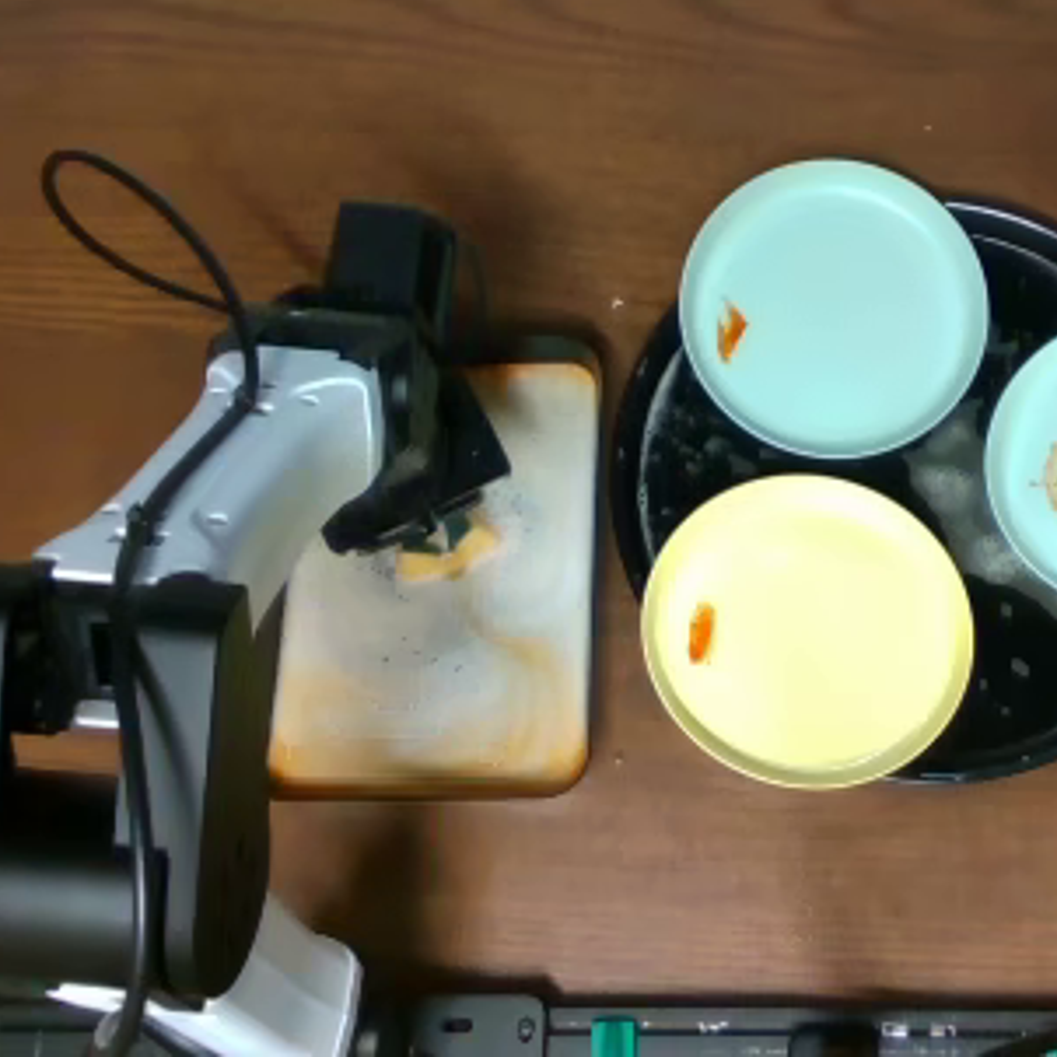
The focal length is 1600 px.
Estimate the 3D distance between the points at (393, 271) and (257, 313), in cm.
7.4
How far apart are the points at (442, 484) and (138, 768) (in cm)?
37.5
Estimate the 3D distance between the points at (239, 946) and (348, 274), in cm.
32.7
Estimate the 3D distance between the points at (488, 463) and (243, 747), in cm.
35.9
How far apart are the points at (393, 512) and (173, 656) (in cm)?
37.2
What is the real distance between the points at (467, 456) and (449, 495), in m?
0.022
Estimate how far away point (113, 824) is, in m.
0.455
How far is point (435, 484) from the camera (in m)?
0.812
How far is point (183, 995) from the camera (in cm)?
46.5
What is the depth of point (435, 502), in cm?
82.7
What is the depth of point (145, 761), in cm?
45.4
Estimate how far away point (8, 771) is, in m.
0.486
